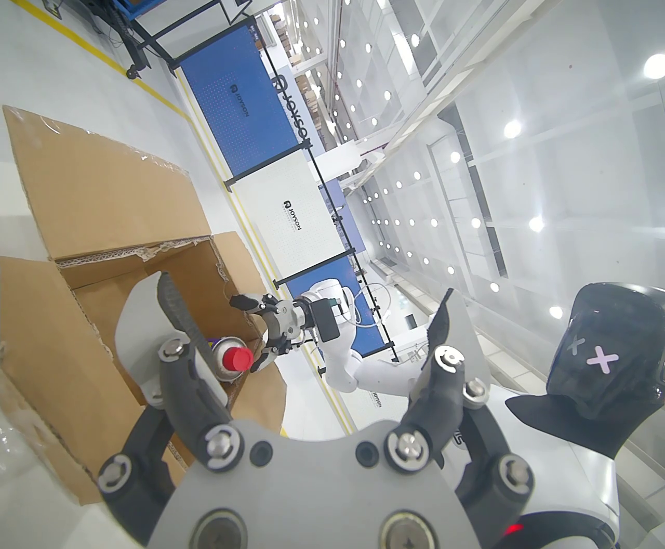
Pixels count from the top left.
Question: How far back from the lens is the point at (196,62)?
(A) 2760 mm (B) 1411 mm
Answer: (A)

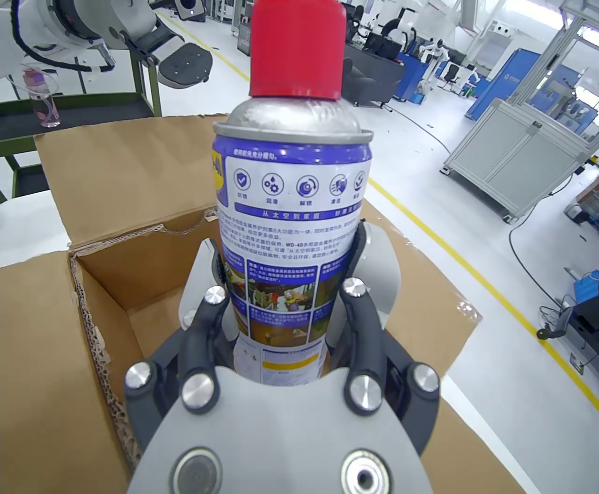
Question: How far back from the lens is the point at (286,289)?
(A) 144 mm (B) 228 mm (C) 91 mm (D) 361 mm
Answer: (C)

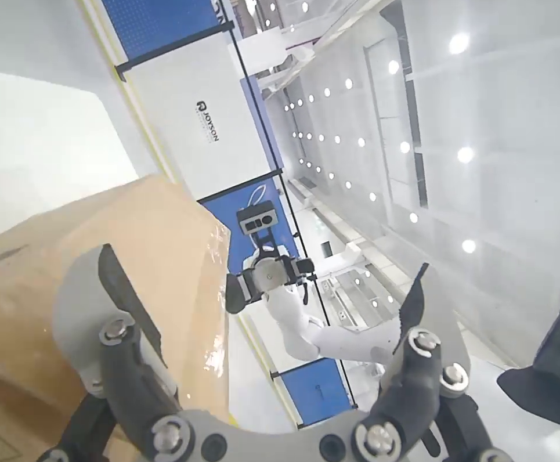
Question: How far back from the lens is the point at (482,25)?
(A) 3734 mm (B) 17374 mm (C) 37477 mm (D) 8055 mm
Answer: (A)

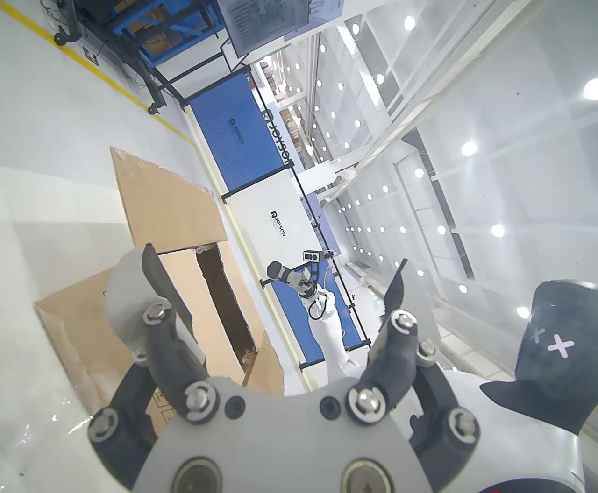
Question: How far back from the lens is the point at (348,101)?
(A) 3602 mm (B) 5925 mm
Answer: (B)

